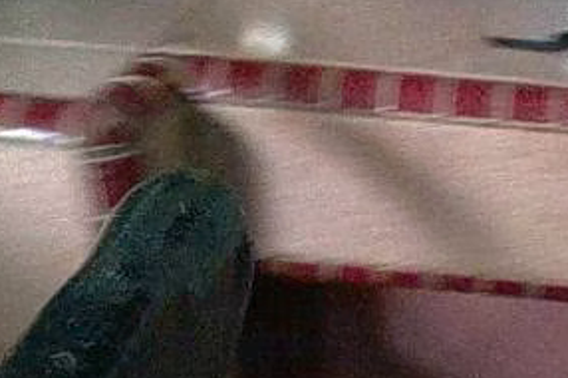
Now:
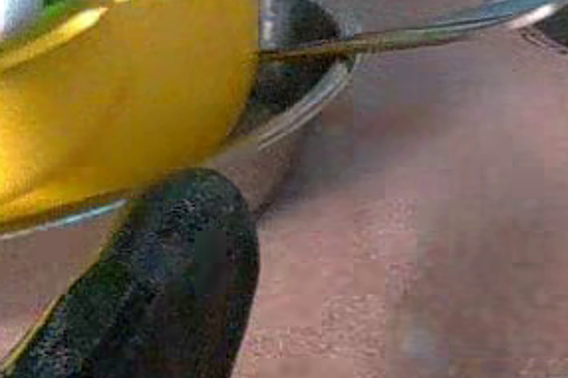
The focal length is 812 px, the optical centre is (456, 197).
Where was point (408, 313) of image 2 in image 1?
[483, 17]
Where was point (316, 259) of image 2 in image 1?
[450, 0]
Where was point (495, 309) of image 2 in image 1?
[521, 22]
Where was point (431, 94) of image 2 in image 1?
out of view
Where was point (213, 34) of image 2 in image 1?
out of view
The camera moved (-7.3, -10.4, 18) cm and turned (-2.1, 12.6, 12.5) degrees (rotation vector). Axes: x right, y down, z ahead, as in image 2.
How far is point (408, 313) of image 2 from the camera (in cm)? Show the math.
In image 1: (483, 17)
Lens distortion: small
With the camera's turn undone = (483, 17) rotated by (2.1, -12.6, -12.5) degrees = (259, -1)
Parallax in y = -1 - 313 = -314 px
Pixels from centre = -1 - 197 = -198 px
Depth = (focal length * move down - pixels from centre * move ahead) / parallax = (812 * (-10.4) - (-198) * 18) / (-314) = (-8444.8 - (-3564)) / (-314) = -4880.8 / (-314) = 15.5 cm
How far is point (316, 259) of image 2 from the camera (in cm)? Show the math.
In image 1: (450, 0)
Lens distortion: small
With the camera's turn undone = (450, 0) rotated by (2.1, -12.6, -12.5) degrees = (220, -12)
Parallax in y = -12 - 259 = -271 px
Pixels from centre = -12 - 197 = -209 px
Depth = (focal length * move down - pixels from centre * move ahead) / parallax = (812 * (-10.4) - (-209) * 18) / (-271) = (-8444.8 - (-3762)) / (-271) = -4682.8 / (-271) = 17.3 cm
